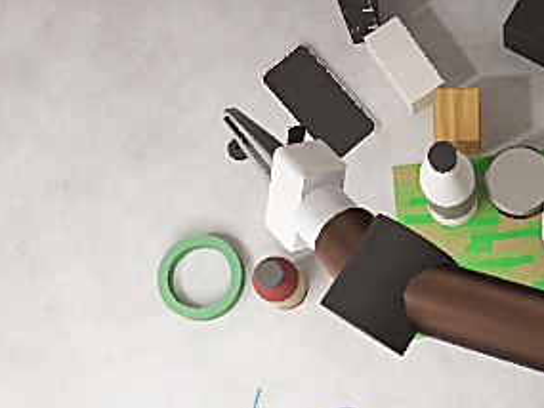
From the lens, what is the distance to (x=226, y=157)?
1529mm

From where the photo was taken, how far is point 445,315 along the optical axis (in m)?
0.942

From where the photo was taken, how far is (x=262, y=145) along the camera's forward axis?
3.705ft

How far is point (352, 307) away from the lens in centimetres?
95.7

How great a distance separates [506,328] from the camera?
91.9cm

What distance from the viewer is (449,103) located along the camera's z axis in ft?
4.648

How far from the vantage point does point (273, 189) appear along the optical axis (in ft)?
3.576
